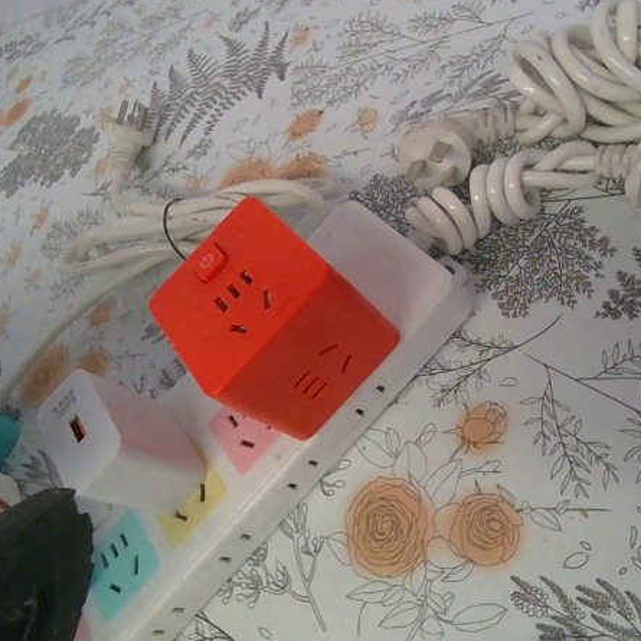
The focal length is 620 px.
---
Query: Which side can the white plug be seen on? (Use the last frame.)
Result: left
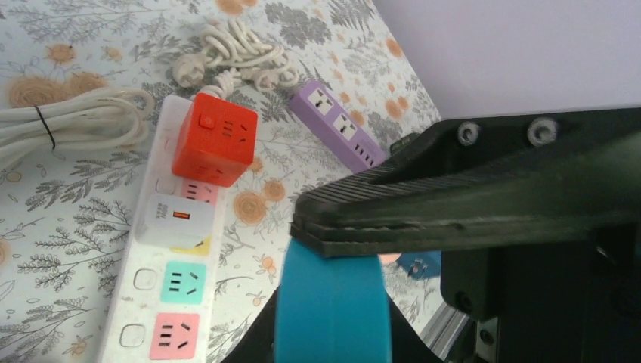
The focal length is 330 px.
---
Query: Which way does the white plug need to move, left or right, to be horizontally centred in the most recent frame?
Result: right
